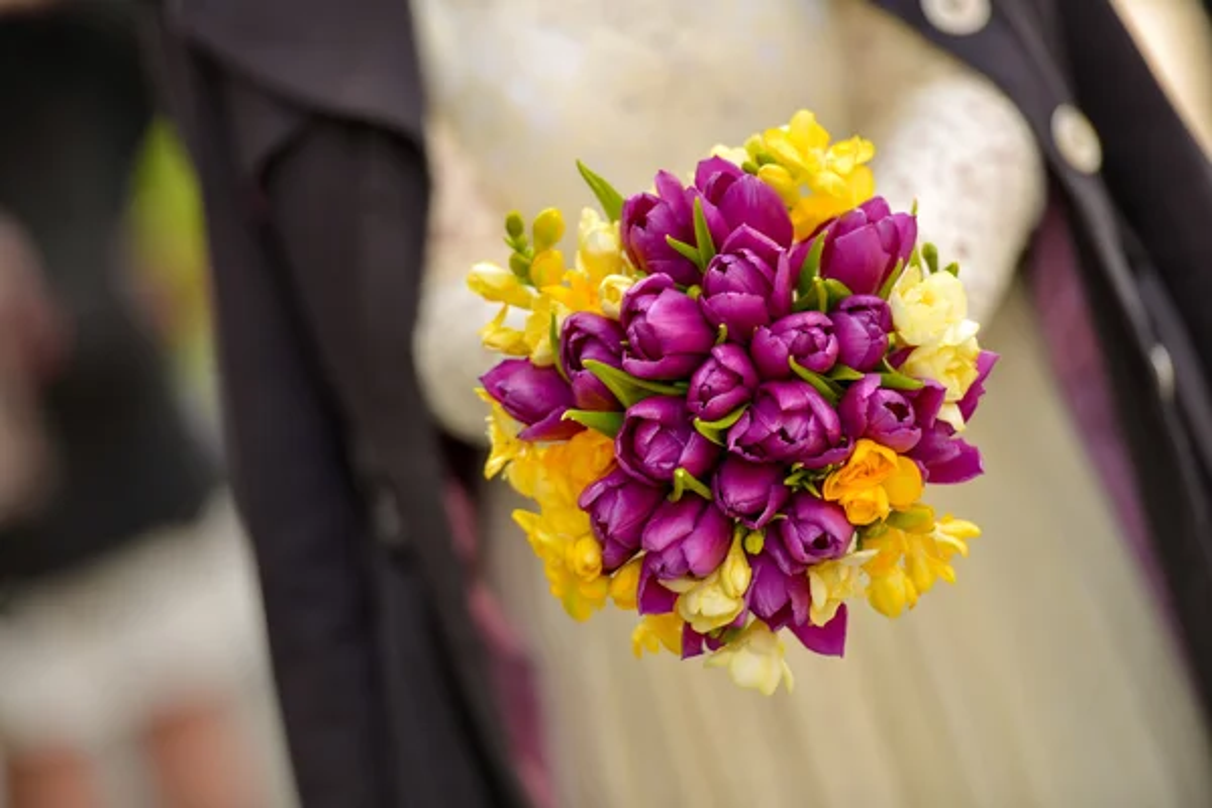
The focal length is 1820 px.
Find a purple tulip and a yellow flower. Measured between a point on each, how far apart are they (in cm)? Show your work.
Purple tulip: pixel (788, 427), depth ≈ 76.7 cm
Yellow flower: pixel (813, 170), depth ≈ 81.4 cm
Offset across the image ≈ 11.5 cm
Depth offset = 81.4 - 76.7 = 4.7 cm
Straight-line distance = sqrt(offset across the image^2 + depth offset^2) = sqrt(11.5^2 + 4.7^2) = 12.4 cm
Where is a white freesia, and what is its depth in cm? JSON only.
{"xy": [928, 306], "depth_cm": 78.9}
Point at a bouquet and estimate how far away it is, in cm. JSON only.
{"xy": [736, 402], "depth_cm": 78.0}
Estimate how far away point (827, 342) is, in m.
0.774
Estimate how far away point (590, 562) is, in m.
0.813
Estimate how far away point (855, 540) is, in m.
0.798
